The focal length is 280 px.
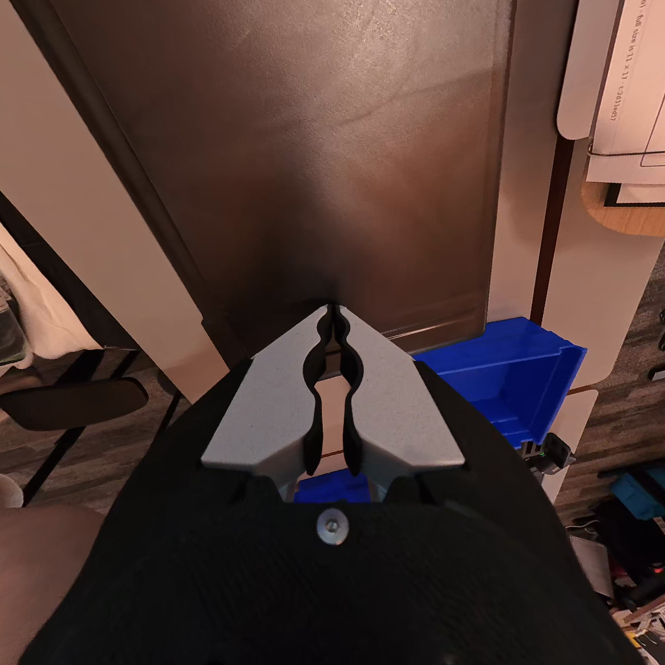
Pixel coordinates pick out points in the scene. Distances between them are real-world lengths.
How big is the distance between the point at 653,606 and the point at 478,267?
367.6cm

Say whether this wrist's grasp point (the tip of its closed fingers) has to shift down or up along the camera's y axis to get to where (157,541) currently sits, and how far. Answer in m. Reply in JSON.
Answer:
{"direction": "down", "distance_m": 0.052}

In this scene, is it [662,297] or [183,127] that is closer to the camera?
[183,127]

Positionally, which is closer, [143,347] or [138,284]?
[138,284]

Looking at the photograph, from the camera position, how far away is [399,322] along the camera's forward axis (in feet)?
0.541

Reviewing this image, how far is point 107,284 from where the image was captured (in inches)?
13.72

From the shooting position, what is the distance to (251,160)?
112 millimetres

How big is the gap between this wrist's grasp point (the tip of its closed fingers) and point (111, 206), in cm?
30.8

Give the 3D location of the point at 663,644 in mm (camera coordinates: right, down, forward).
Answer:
(3023, 2853, 2549)

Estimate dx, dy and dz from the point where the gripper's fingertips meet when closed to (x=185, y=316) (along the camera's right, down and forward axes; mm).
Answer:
(-203, -8, 233)

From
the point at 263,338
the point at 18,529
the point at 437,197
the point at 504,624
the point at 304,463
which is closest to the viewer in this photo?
the point at 504,624

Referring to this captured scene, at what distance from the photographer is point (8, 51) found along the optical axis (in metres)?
0.232

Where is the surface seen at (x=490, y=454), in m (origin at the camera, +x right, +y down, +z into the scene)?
(0.037, 0.029, 0.066)

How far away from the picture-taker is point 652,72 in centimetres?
18.3

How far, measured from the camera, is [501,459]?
6.5 centimetres

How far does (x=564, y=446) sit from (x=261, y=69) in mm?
732

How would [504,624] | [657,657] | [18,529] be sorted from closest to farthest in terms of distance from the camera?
[504,624], [18,529], [657,657]

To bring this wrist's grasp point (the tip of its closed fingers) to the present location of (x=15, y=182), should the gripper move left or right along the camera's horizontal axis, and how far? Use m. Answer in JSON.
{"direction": "left", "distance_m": 0.320}

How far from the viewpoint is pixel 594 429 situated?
2.012m

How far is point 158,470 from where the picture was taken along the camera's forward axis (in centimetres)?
6.2

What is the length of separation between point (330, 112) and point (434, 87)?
0.040 meters

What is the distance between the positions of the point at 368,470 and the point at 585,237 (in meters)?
0.478

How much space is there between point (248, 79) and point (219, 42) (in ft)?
0.040

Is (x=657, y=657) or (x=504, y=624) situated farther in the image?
(x=657, y=657)

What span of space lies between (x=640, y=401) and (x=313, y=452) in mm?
2778

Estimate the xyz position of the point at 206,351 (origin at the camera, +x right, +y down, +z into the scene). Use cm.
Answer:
(-19.0, 2.9, 42.2)

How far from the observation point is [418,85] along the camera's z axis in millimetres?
105
